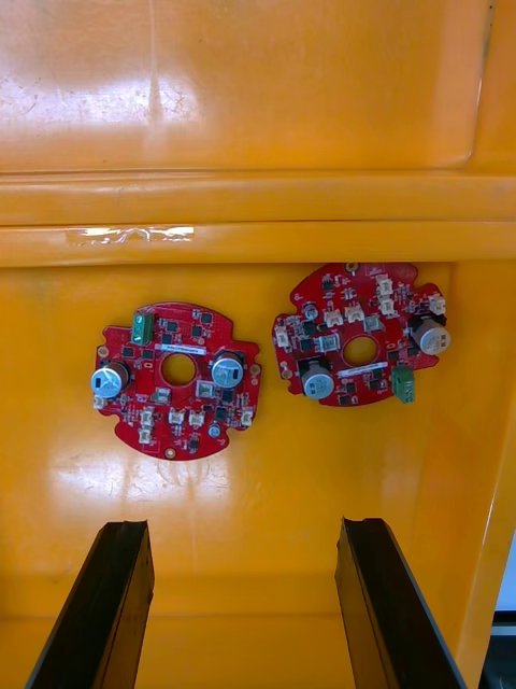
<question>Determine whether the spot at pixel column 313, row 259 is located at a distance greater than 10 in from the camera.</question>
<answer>No</answer>
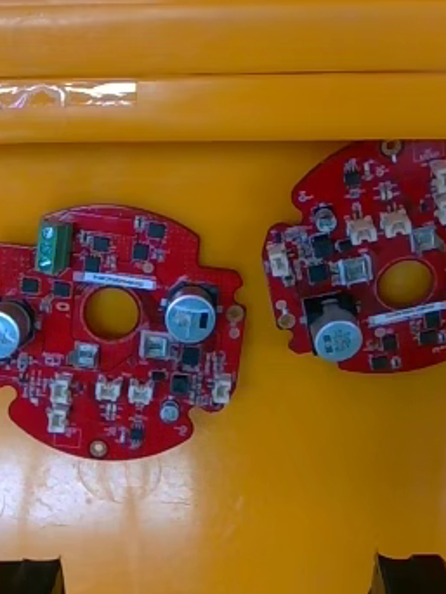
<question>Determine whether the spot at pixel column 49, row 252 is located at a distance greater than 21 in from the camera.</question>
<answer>No</answer>
